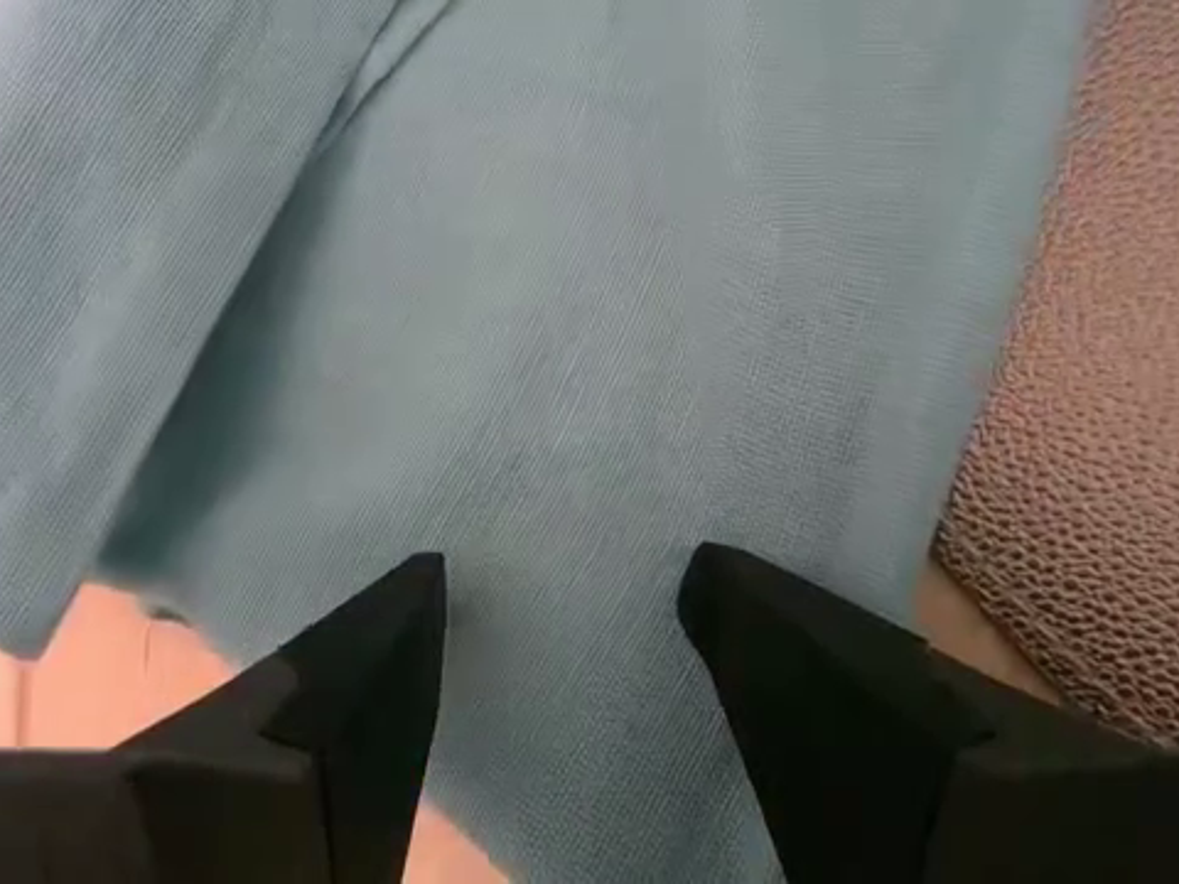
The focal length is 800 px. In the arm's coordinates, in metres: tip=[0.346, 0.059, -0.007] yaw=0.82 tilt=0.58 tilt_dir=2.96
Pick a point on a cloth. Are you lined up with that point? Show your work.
Cloth: pixel (512, 283)
Going straight down, the gripper lands at: (589, 588)
Gap right in the image ~ -0.010 m
Gap up in the image ~ 0.045 m
Image right, in the arm's axes = (cos(yaw), sin(yaw)) = (cos(0.82), sin(0.82)) = (0.682, 0.731)
Image up, in the arm's axes = (-sin(yaw), cos(yaw)) = (-0.731, 0.682)
Move = gap right * image right + gap up * image up = -0.010 * (0.682, 0.731) + 0.045 * (-0.731, 0.682) = (-0.040, 0.023) m
Goal = tip + move = (0.346, 0.059) + (-0.040, 0.023) = (0.306, 0.082) m
Distance to move = sqrt((-0.040)**2 + 0.023**2) = 0.046 m
Lined up (within 0.02 m)? 0.046 >= 0.02, so no
